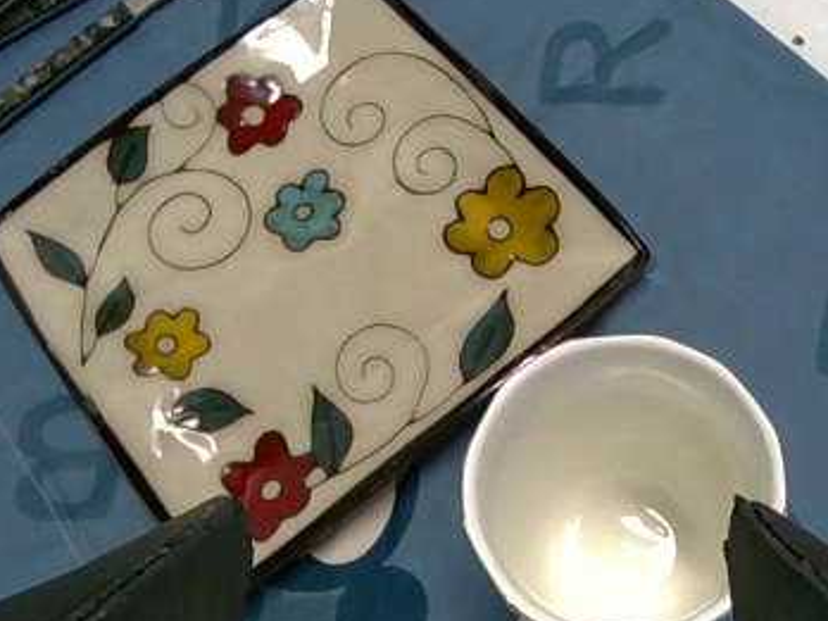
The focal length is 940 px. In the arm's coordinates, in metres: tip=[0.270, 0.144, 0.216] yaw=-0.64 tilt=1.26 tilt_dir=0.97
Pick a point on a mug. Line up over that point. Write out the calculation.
Mug: pixel (612, 453)
Where the gripper would land: (535, 614)
Error right in the picture ~ 0.019 m
Error up in the picture ~ 0.054 m
Picture right, in the arm's axes = (cos(yaw), sin(yaw)) = (cos(-0.64), sin(-0.64)) = (0.802, -0.597)
Picture up, in the arm's axes = (-sin(yaw), cos(yaw)) = (0.597, 0.802)
Move = error right * picture right + error up * picture up = 0.019 * (0.802, -0.597) + 0.054 * (0.597, 0.802) = (0.047, 0.032) m
Target = tip + move = (0.270, 0.144) + (0.047, 0.032) = (0.317, 0.176) m
Length of the move = sqrt(0.047**2 + 0.032**2) = 0.057 m
Lined up already (within 0.02 m)? 0.057 >= 0.02, so no
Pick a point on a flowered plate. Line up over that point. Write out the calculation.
Flowered plate: pixel (312, 248)
Where the gripper would land: (535, 614)
Error right in the picture ~ -0.104 m
Error up in the picture ~ 0.168 m
Picture right, in the arm's axes = (cos(yaw), sin(yaw)) = (cos(-0.64), sin(-0.64)) = (0.802, -0.597)
Picture up, in the arm's axes = (-sin(yaw), cos(yaw)) = (0.597, 0.802)
Move = error right * picture right + error up * picture up = -0.104 * (0.802, -0.597) + 0.168 * (0.597, 0.802) = (0.017, 0.197) m
Target = tip + move = (0.270, 0.144) + (0.017, 0.197) = (0.287, 0.341) m
Length of the move = sqrt(0.017**2 + 0.197**2) = 0.198 m
Lined up already (within 0.02 m)? 0.198 >= 0.02, so no
